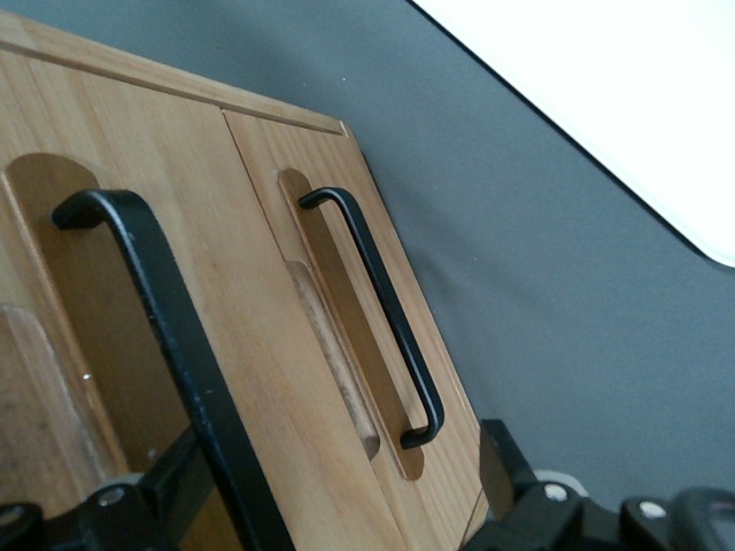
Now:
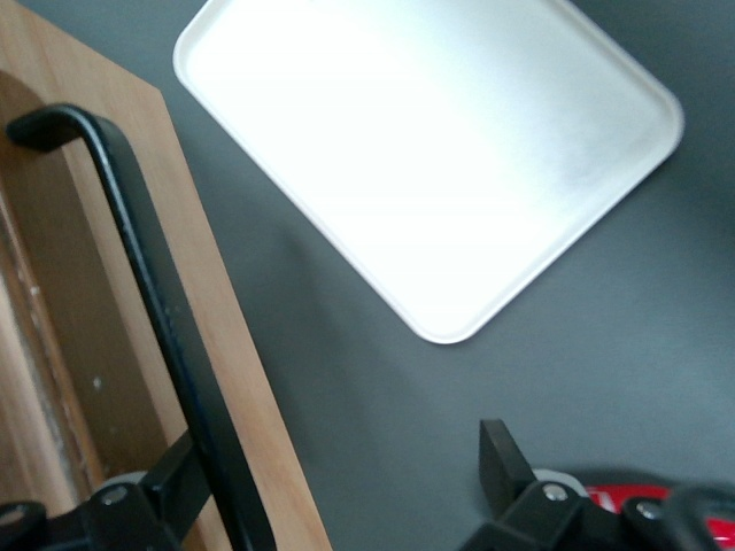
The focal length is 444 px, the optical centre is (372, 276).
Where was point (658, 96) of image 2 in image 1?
out of view
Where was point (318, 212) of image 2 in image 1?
[565, 110]
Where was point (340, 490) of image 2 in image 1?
[587, 438]
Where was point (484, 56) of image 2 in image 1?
out of view
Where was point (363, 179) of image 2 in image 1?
[631, 57]
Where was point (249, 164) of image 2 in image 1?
[470, 61]
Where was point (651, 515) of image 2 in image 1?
on the gripper
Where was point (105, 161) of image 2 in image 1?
moved
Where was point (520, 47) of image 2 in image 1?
out of view
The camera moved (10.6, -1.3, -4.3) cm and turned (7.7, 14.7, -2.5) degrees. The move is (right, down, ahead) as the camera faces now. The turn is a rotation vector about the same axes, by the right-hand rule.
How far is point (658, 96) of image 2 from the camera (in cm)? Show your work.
Match in image 1: out of view, so can't triangulate
Depth: about 34.5 cm
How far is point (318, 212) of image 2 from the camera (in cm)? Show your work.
Match in image 1: (565, 110)
Lens distortion: small
Corrected for the turn = (565, 110) rotated by (-7.7, -14.7, 2.5) degrees = (441, 190)
Disparity in x = 441 - 318 = 123 px
Pixels from centre = 441 - 372 = 69 px
Depth = (focal length * move right - pixels from centre * move ahead) / disparity = (444 * 10.6 - 69 * (-4.3)) / 123 = (4706.4 - (-296.7)) / 123 = 5003.1 / 123 = 40.7 cm
